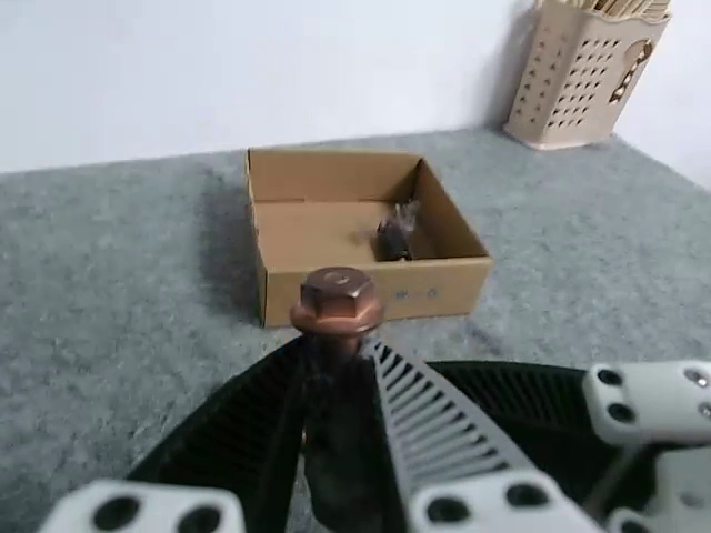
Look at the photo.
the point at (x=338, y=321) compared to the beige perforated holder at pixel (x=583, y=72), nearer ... the point at (x=338, y=321)
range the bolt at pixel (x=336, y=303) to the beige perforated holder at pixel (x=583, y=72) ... 56.1 cm
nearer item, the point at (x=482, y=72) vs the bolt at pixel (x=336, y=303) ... the bolt at pixel (x=336, y=303)
